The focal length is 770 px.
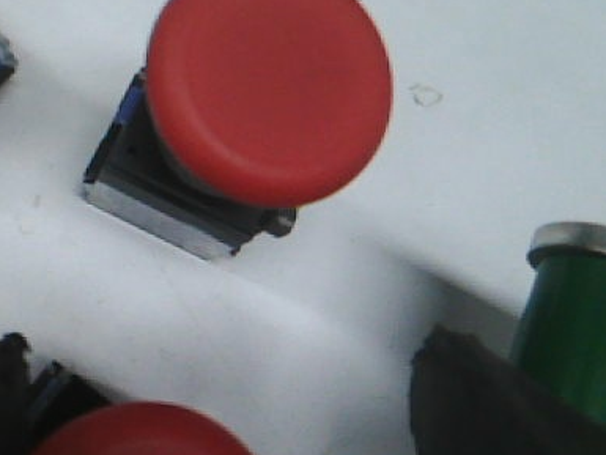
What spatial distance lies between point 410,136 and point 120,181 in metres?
0.089

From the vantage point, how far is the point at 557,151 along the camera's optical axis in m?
0.224

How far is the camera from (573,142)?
0.226m

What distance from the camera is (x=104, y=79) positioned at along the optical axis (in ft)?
0.593

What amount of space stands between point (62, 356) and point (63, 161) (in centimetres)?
4.5

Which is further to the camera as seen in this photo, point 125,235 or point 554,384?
point 125,235

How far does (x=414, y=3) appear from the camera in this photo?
215mm

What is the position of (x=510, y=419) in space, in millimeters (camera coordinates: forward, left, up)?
(92, -24, -22)

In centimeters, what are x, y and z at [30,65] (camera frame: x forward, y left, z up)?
(17.5, 6.4, 3.8)

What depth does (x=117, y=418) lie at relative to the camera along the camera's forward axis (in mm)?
98

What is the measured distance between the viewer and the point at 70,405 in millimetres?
143

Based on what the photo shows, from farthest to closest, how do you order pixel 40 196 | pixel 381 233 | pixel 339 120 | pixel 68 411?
1. pixel 381 233
2. pixel 40 196
3. pixel 68 411
4. pixel 339 120

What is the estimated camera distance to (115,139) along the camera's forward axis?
152 mm

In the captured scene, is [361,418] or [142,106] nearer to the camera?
[142,106]

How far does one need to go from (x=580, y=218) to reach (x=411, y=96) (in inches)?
2.30

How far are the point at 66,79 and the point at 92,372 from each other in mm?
68

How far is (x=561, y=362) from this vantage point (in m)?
0.135

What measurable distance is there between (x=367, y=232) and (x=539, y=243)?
0.059 m

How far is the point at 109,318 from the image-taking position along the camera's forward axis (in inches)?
6.80

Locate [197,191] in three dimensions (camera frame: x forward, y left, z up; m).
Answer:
(0.144, 0.020, 0.007)

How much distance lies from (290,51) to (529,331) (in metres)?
0.067

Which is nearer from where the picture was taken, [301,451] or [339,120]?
[339,120]

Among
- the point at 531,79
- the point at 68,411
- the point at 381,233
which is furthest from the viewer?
the point at 531,79
